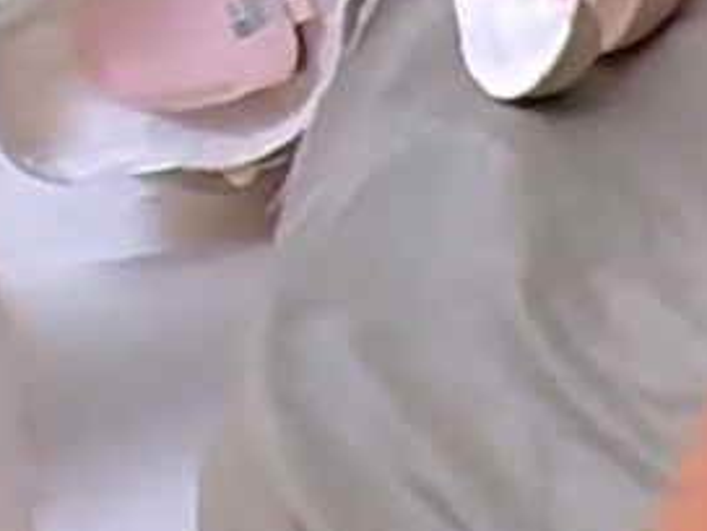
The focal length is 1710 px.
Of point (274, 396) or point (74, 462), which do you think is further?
point (74, 462)

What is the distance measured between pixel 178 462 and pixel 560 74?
0.29 metres

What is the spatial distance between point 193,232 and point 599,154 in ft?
1.49

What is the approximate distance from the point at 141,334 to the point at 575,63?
0.961 feet

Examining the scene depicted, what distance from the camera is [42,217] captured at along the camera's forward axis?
116.4 cm

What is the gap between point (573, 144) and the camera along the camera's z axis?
760mm

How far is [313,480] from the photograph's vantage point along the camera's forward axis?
64.2 cm

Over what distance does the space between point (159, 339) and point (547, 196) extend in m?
0.30

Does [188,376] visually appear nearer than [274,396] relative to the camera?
No

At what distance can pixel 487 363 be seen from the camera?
66.8cm

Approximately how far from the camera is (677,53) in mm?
786

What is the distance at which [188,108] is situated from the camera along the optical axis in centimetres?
96.5

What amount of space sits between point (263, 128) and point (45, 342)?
0.17 metres

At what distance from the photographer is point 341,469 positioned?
64.4 centimetres

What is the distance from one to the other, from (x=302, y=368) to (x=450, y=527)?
102 millimetres

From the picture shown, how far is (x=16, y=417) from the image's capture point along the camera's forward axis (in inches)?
37.54

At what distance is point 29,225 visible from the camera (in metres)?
1.18

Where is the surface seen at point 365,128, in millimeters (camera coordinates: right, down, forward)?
(6, -63, 799)

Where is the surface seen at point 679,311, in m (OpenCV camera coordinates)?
(0.125, 0.017, 0.650)

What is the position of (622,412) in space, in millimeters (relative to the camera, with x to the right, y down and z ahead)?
(99, 54, 625)
